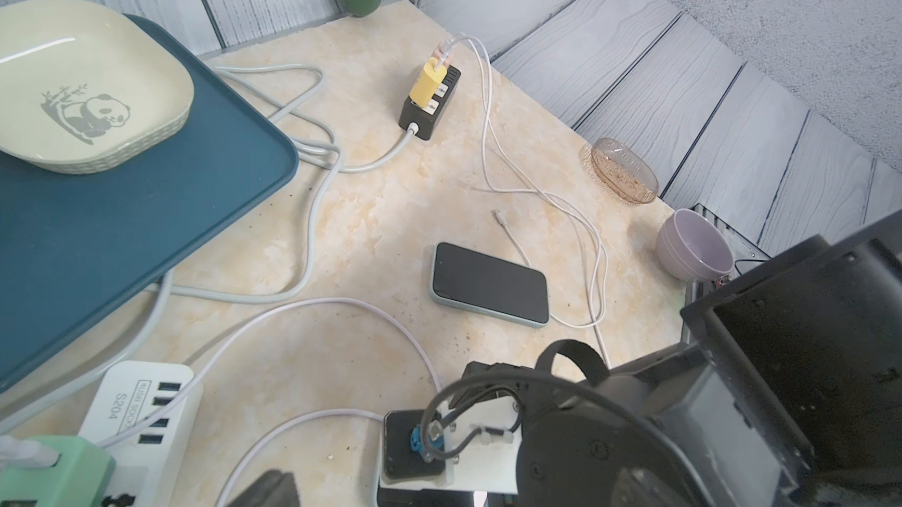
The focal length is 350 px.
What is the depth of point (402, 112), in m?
0.469
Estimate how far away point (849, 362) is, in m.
0.113
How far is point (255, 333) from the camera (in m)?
0.289
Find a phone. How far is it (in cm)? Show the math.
Pixel: (477, 282)
Opposite edges: (432, 270), (547, 299)
Span in pixels = sqrt((547 - 432)^2 + (299 - 270)^2) = 119 px
True span: about 14.3 cm
Distance = focal length * true span / span in pixels = 350 * 14.3 / 119 = 42.1 cm
